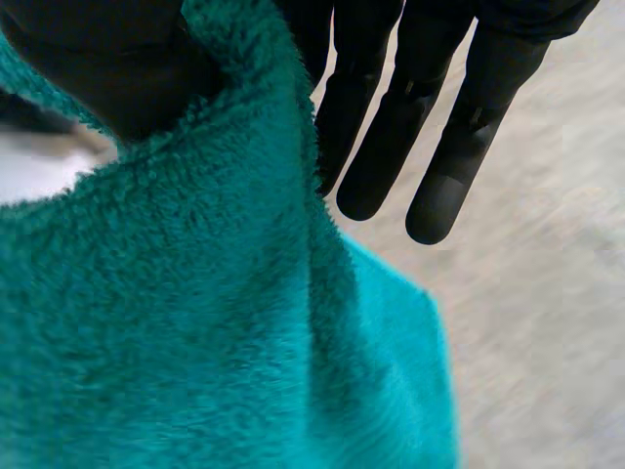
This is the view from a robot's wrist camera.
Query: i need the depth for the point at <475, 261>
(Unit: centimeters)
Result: approximately 54.0 cm
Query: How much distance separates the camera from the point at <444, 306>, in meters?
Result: approximately 0.537 m
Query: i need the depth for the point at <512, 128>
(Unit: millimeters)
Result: approximately 567 mm
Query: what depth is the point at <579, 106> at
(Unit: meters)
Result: approximately 0.556 m
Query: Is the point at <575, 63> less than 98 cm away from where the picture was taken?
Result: yes
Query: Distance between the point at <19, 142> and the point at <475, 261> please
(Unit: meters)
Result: approximately 0.678 m
